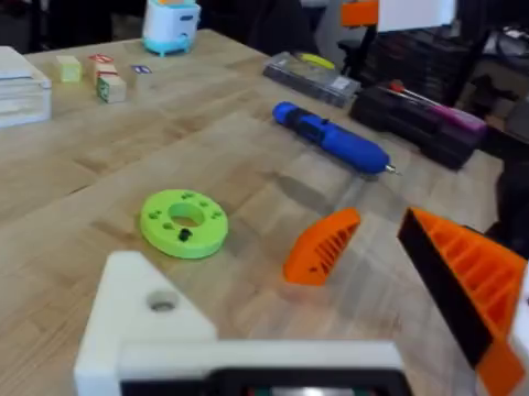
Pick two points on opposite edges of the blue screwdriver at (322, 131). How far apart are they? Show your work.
Real size ≈ 21.4 cm
Edges: (279, 105), (392, 172)
Size in the image = √((392 - 279)² + (172 - 105)²) = 131 px
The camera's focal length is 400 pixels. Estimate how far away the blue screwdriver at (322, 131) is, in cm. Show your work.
Depth = focal length × real size / size in the image = 400 × 21.4 / 131 = 65.3 cm
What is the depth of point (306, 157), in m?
0.614
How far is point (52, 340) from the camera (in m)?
0.285
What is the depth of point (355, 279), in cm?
41.9
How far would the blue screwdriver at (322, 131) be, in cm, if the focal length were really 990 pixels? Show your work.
Depth = focal length × real size / size in the image = 990 × 21.4 / 131 = 161.7 cm
